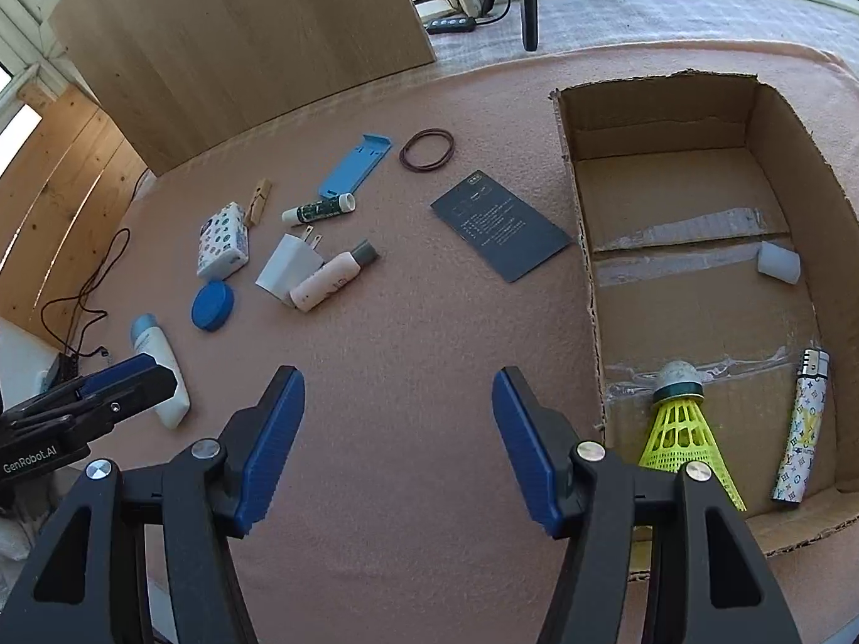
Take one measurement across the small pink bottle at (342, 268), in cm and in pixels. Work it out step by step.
Physical span ≈ 7.2 cm
Edge pixels: (295, 304), (372, 246)
Span in the image = √((372 - 295)² + (304 - 246)²) = 96 px
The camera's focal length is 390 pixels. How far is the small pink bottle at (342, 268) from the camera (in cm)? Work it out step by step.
Depth = focal length × physical span / span in the image = 390 × 7.2 / 96 = 29.2 cm
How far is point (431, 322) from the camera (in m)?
0.247
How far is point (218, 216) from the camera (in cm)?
37.7
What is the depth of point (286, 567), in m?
0.197
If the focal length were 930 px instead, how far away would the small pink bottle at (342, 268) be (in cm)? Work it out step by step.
Depth = focal length × physical span / span in the image = 930 × 7.2 / 96 = 69.8 cm
